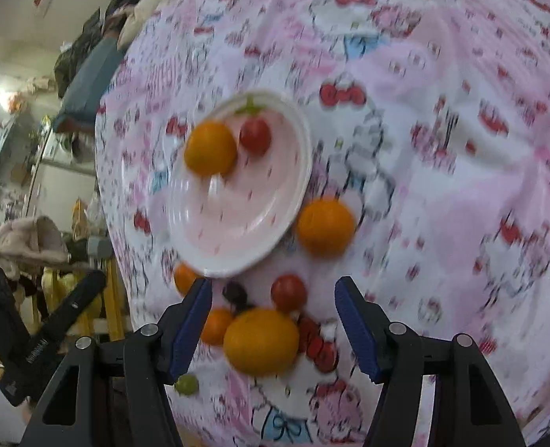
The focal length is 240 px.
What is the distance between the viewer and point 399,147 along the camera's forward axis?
0.162 metres

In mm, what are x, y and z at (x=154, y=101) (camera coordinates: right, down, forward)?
(-235, -235, 388)

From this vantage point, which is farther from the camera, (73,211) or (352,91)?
(73,211)

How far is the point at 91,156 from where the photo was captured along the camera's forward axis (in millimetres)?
683

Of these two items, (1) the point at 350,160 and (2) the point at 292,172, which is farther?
(2) the point at 292,172

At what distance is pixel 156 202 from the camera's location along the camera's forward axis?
1.054 ft

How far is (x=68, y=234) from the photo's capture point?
1669 mm

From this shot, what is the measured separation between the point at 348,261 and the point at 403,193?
0.214ft

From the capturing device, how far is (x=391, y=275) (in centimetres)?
14.9

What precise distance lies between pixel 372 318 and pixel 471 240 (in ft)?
0.329

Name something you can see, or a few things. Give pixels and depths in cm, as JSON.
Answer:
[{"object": "dark grape", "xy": [234, 293], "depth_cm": 22.3}, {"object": "red cherry tomato", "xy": [255, 136], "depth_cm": 22.7}, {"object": "green grape", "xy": [186, 384], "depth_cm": 22.3}]

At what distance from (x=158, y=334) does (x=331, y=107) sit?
0.204m

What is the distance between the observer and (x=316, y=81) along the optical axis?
0.203 metres

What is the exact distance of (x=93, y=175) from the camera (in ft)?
7.023

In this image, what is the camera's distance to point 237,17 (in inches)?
12.27

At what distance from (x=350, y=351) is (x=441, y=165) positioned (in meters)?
0.150

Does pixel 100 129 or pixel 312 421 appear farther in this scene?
pixel 100 129

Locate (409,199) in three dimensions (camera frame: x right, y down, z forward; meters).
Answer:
(0.096, -0.017, 0.154)
